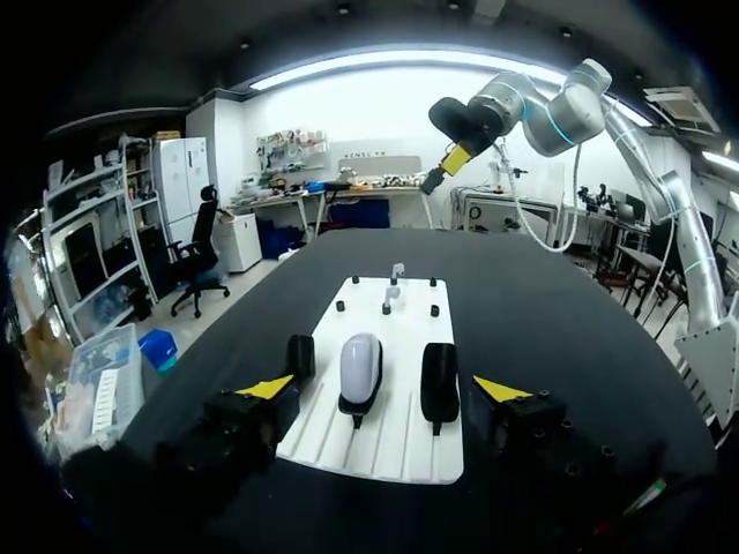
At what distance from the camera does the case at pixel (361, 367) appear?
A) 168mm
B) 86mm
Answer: A) 168mm
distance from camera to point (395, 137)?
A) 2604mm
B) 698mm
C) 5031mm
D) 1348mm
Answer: A) 2604mm
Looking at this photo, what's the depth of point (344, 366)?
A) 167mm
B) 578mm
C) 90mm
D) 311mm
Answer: A) 167mm
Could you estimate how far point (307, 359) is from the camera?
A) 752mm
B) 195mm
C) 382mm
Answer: B) 195mm
